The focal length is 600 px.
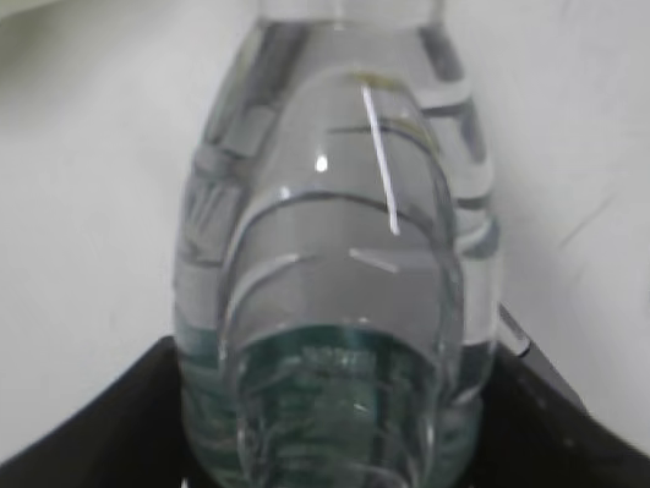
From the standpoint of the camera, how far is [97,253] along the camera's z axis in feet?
0.79

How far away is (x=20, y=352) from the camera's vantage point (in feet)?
0.82

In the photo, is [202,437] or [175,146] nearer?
[202,437]

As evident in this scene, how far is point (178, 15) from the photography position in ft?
0.73

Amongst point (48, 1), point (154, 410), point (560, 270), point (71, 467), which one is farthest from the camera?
point (560, 270)

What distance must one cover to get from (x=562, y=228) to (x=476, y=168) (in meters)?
0.04

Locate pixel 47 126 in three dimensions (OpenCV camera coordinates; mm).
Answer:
(-107, -45, 230)

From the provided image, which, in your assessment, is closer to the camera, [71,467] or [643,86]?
[71,467]

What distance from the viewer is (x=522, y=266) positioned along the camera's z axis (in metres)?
0.24

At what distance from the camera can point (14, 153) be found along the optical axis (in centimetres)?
23.2

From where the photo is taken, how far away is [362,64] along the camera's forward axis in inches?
8.74

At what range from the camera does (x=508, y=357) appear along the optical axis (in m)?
0.11

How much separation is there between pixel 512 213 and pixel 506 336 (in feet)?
0.17

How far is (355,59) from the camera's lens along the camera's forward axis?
22.1 cm

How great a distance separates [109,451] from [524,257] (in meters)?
0.20

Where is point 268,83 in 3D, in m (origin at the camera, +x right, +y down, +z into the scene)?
(-0.021, -0.060, 0.223)

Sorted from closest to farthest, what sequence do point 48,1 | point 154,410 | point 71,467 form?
point 71,467
point 154,410
point 48,1

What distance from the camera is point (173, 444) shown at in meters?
0.11

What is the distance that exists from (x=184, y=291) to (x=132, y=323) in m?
0.03

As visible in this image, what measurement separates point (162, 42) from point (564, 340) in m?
0.20

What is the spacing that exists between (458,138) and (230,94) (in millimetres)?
88

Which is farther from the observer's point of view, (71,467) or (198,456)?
(198,456)

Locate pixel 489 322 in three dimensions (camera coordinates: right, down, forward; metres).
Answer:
(0.065, 0.031, 0.240)
